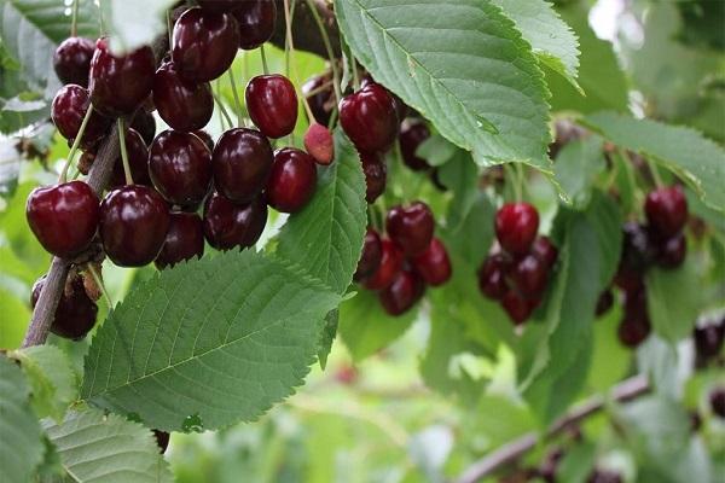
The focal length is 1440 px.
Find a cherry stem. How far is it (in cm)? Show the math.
Pixel: (76, 144)
Endpoints: (61, 181), (91, 104)
Size in pixels = sqrt((91 - 61)^2 + (181 - 104)^2) = 83 px
Real size ≈ 2.6 cm
Distance = focal length * real size / size in pixels = 1440 * 2.6 / 83 = 45.1 cm
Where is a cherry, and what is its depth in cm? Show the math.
Pixel: (133, 225)
Endpoints: (129, 266), (137, 185)
Size in pixels = sqrt((137 - 129)^2 + (266 - 185)^2) = 81 px
Real size ≈ 2.5 cm
Distance = focal length * real size / size in pixels = 1440 * 2.5 / 81 = 44.4 cm
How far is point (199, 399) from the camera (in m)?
0.441
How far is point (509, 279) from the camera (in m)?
0.629
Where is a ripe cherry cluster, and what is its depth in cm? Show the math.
Pixel: (648, 254)
Endpoints: (622, 343), (673, 186)
Size in pixels = sqrt((673 - 622)^2 + (343 - 186)^2) = 165 px
Real size ≈ 7.9 cm
Distance = focal length * real size / size in pixels = 1440 * 7.9 / 165 = 68.9 cm
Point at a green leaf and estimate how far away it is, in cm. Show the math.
Pixel: (207, 342)
Endpoints: (81, 390), (337, 296)
Size in pixels = sqrt((337 - 81)^2 + (390 - 296)^2) = 273 px
Real size ≈ 8.5 cm
Distance = focal length * real size / size in pixels = 1440 * 8.5 / 273 = 44.8 cm
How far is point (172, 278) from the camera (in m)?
0.450
